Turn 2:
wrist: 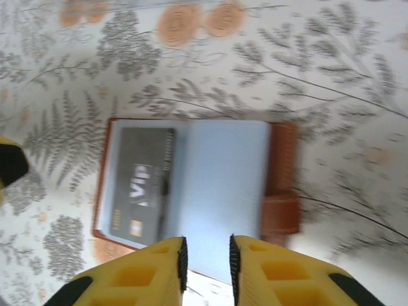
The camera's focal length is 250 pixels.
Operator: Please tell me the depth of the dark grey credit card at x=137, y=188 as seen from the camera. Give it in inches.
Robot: 7 inches.
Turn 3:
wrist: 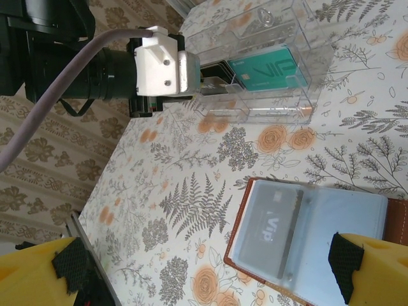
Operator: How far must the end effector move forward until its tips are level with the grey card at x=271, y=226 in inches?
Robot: 5 inches.
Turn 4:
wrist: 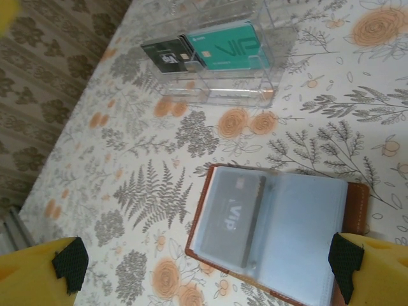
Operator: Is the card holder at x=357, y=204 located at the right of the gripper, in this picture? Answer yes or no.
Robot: Yes.
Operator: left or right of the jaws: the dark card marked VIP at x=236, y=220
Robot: Right.
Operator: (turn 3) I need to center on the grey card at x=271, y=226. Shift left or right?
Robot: Right.
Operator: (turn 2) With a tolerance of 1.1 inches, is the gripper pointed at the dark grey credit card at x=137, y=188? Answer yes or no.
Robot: No.
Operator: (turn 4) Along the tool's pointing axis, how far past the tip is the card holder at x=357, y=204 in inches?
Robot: 3 inches.
